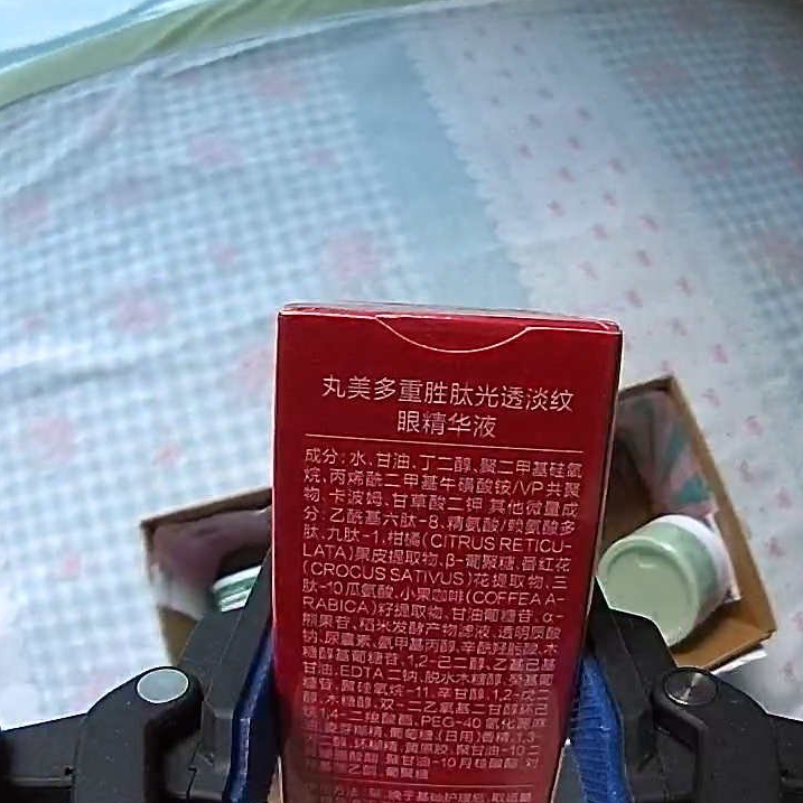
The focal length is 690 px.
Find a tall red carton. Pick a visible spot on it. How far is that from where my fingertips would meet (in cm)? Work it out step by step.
Where the fingertips would meet: at (428, 566), depth ≈ 13.1 cm
Tall red carton: at (437, 448), depth ≈ 8.3 cm
Forward = object depth - fingertip depth = 8.3 - 13.1 = -4.8 cm
Right of the fingertips ≈ 0.1 cm
Down from the fingertips ≈ -2.7 cm
Total distance = √(forward² + right² + down²) = √((-4.8)² + 0.1² + (-2.7)²) = 5.5 cm
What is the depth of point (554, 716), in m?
0.09
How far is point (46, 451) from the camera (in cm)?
44.4
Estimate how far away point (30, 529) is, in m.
0.42
